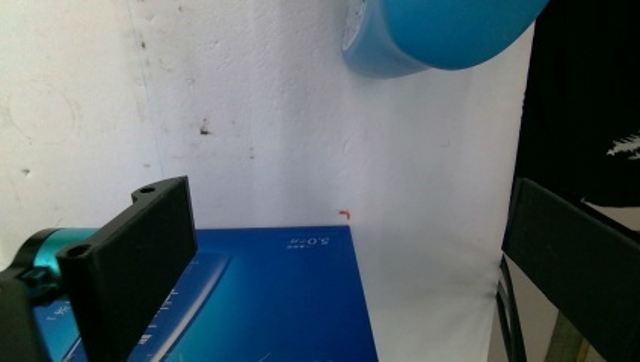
Who's farther from the camera here, the surface at column 474, row 314 or the surface at column 278, row 157?
Answer:
The surface at column 474, row 314.
How far away from the viewer does the surface at column 50, row 144 sit, in inches? Don't use digits.
Answer:
Ten inches.
Depth of the surface at column 542, row 83 from the viewer, in inches? Don't use digits.
Answer:
Thirteen inches.
Can you tell me whether the surface at column 459, row 26 or the surface at column 293, row 130 is closer to the camera?
Answer:
The surface at column 459, row 26.
How far are the surface at column 278, row 157 and the surface at column 50, row 144 from each other, in inches? Don't use digits.
Answer:
Seven inches.
